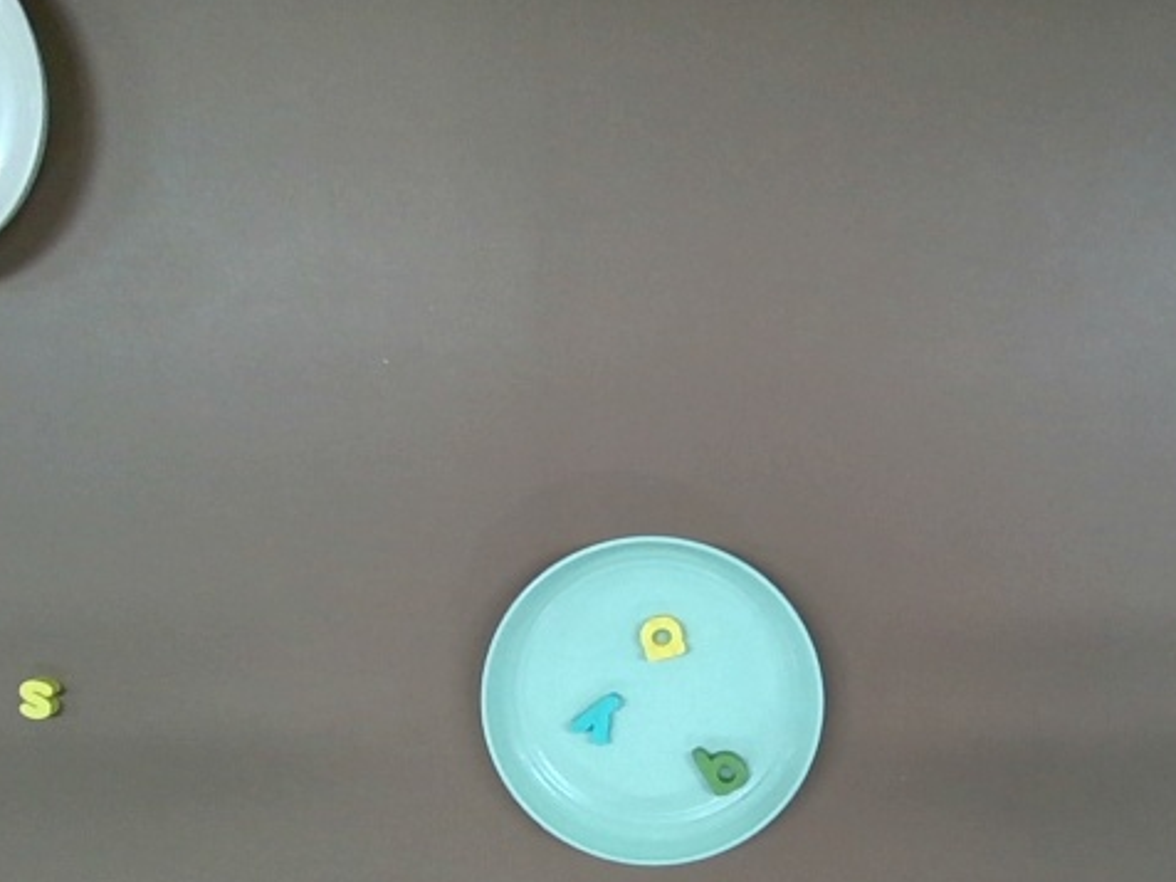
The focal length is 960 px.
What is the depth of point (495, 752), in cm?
56.1
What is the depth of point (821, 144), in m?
0.522
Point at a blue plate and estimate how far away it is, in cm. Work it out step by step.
Location: (653, 702)
Opposite edges: (483, 700), (823, 700)
Size in pixels = 823 - 483 = 340 px
Actual size ≈ 19.9 cm
Depth = focal length * actual size / size in pixels = 960 * 19.9 / 340 = 56.2 cm
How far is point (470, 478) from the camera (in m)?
0.556
